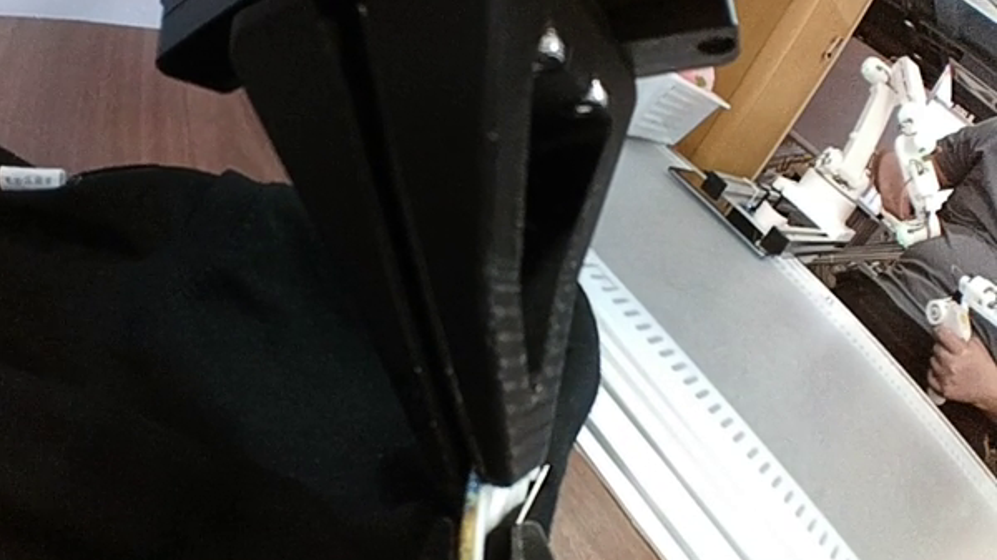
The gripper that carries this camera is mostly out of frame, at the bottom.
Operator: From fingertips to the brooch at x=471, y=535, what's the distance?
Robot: About 1.7 cm straight-line.
